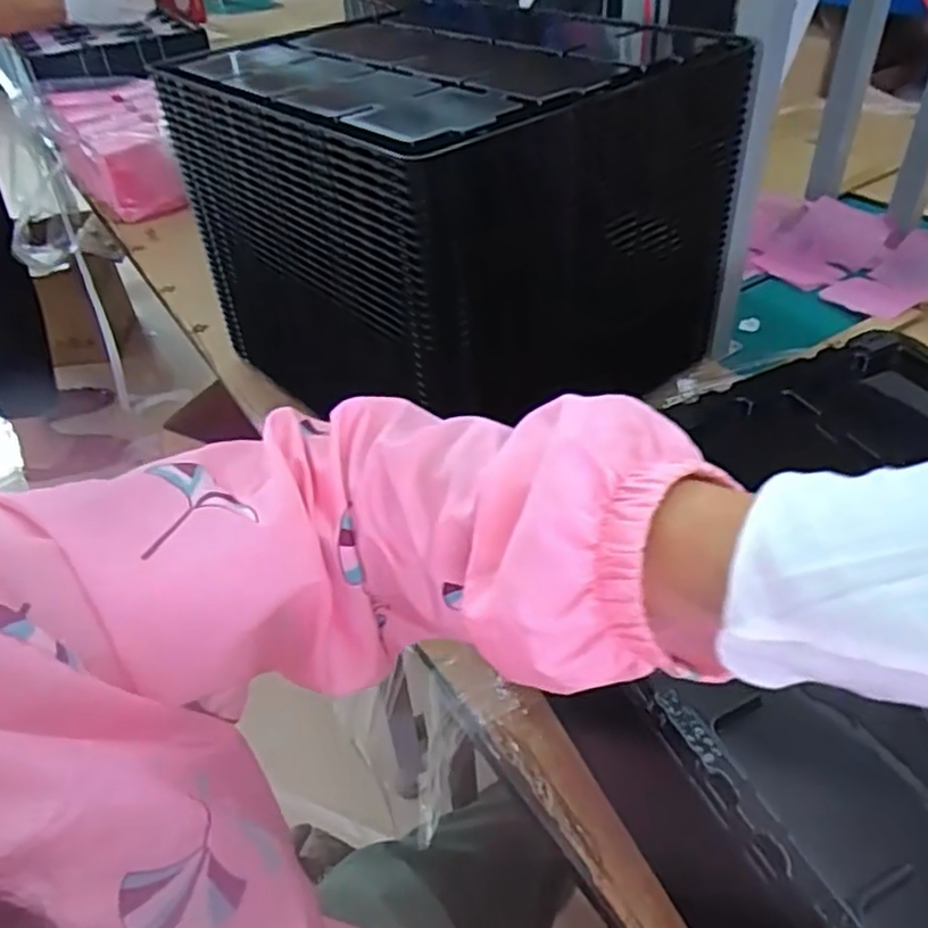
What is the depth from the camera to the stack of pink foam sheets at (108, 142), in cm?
114.9
